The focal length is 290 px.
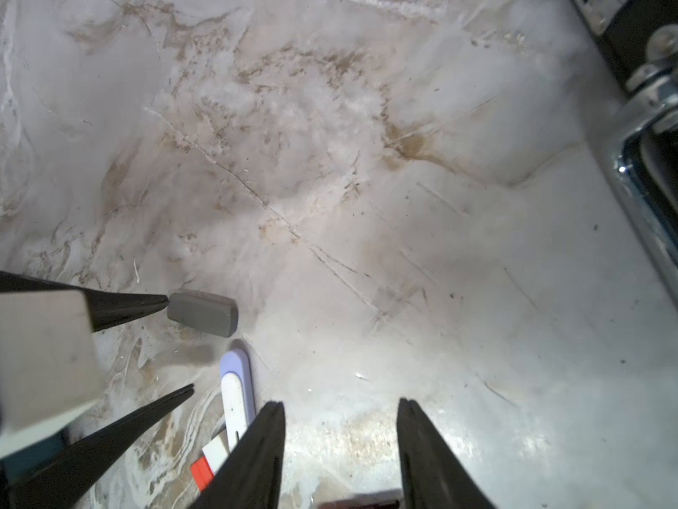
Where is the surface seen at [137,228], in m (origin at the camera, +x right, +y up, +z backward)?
(-0.153, 0.019, -0.219)

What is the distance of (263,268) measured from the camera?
17.8cm

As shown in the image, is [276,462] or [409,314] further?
[409,314]

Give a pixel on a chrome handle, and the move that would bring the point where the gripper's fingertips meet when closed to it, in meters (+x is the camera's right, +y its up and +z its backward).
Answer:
(663, 228), offset (0.119, 0.059, -0.008)

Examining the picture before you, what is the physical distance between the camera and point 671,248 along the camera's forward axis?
103 millimetres

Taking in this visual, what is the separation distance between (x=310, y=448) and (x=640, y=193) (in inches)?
7.50

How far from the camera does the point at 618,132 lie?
10.4 cm

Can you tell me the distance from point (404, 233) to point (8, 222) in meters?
0.389

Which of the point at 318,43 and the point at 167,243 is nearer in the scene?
the point at 318,43

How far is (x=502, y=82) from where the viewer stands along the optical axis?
13.2cm

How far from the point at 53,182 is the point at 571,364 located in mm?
397

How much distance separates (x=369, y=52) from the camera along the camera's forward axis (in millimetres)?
155

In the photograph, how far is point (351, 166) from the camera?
0.158 m

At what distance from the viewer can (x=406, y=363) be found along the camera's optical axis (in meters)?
0.146

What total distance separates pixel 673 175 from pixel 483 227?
0.218 ft

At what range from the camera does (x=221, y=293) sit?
189 mm

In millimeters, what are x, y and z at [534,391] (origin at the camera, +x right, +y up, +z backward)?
(87, -57, -126)

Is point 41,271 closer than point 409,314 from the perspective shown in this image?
No
